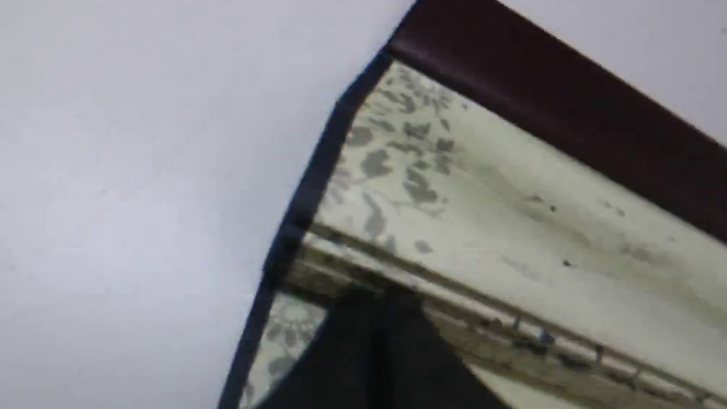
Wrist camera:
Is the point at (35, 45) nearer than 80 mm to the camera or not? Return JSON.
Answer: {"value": false}
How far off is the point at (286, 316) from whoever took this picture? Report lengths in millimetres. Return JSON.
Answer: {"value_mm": 121}
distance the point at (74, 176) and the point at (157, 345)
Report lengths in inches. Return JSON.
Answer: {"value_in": 1.4}
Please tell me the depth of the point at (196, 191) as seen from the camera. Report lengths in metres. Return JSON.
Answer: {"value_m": 0.132}
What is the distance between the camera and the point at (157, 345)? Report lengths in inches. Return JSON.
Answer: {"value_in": 4.8}
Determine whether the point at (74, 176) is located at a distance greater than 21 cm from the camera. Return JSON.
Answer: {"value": false}
